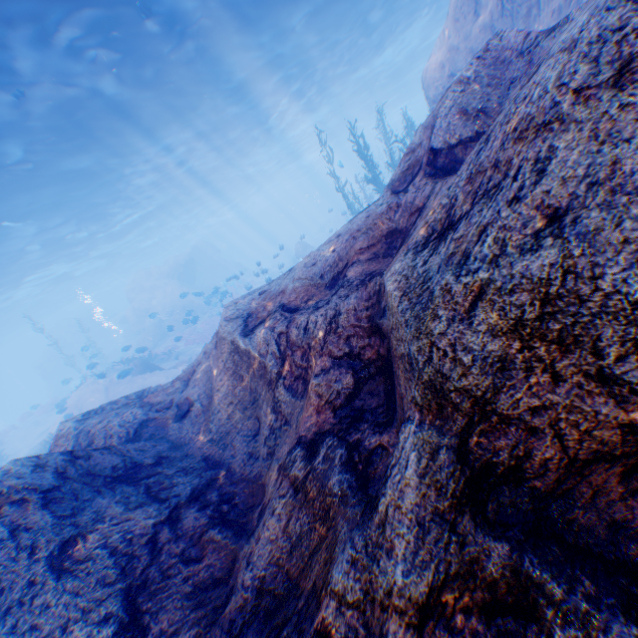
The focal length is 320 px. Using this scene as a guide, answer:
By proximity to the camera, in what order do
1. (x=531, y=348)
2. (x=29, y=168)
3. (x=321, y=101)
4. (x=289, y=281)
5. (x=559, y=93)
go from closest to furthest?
(x=531, y=348) < (x=559, y=93) < (x=289, y=281) < (x=29, y=168) < (x=321, y=101)

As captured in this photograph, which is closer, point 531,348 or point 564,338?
point 564,338

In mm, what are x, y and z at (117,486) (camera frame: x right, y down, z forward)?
(-2458, 2046, 3885)

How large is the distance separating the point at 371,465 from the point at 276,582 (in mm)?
1096

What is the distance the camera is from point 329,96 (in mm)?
27375

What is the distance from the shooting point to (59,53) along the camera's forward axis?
968cm

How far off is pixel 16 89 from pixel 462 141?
45.2 ft

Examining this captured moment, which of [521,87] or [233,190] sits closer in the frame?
[521,87]

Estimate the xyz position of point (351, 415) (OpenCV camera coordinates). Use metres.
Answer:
(0.30, 0.89, 2.94)

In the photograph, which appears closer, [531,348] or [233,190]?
[531,348]

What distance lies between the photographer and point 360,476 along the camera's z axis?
2521mm

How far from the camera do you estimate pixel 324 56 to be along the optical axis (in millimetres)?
19734

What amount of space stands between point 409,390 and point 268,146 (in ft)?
113

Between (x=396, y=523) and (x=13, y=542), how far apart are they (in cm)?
382

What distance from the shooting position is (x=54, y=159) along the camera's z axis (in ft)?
47.3

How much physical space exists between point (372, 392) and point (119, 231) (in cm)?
3502

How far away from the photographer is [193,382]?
5590mm

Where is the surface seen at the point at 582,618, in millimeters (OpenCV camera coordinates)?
(1222, 1388, 1479)

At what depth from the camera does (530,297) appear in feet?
5.17

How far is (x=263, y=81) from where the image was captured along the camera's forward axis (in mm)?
18422

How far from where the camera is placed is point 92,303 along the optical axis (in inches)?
2756

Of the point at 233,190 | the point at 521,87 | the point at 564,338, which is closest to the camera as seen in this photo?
the point at 564,338

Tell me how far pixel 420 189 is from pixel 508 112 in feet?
5.30
